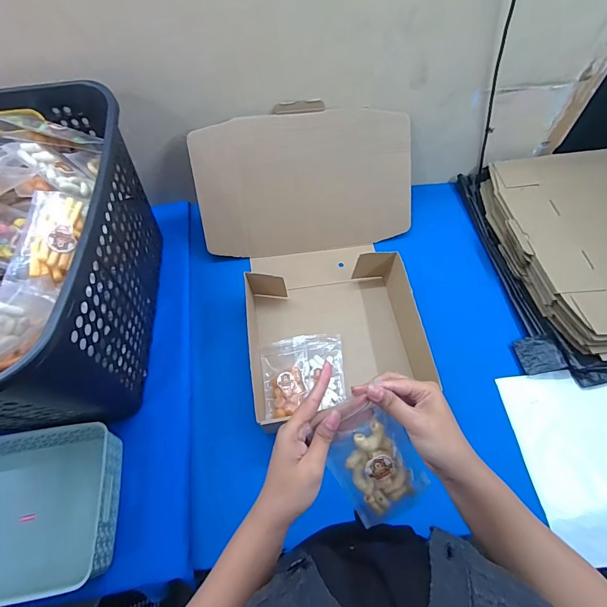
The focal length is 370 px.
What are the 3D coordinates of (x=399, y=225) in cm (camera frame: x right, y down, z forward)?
(22.8, -18.5, 87.4)

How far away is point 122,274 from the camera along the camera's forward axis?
602 millimetres

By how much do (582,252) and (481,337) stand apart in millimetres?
276

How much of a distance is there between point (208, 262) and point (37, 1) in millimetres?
532

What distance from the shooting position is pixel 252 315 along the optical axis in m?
0.789

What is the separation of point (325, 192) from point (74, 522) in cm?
79.7

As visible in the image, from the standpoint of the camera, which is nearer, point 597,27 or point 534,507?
point 534,507

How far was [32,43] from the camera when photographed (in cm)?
65.6

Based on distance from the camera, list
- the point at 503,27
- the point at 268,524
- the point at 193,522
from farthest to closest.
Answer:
the point at 503,27 > the point at 193,522 > the point at 268,524

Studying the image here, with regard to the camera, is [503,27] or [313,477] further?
[503,27]

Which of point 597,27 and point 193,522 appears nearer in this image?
point 193,522

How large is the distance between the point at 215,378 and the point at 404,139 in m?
0.658

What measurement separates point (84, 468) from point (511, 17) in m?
1.092

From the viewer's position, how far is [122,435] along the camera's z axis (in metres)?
0.671

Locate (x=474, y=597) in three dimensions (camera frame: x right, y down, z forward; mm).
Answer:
(125, 214, 268)

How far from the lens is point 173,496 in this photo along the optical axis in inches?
24.95

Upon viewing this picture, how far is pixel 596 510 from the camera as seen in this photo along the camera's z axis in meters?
0.618

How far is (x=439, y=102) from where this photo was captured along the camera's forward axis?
2.600ft

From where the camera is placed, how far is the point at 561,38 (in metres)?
0.712

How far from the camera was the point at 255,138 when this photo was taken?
0.790m

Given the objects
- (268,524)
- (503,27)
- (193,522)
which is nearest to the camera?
(268,524)

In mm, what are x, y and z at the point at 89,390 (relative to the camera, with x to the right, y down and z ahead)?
(-310, 126, 532)

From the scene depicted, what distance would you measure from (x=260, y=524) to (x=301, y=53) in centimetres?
77.2
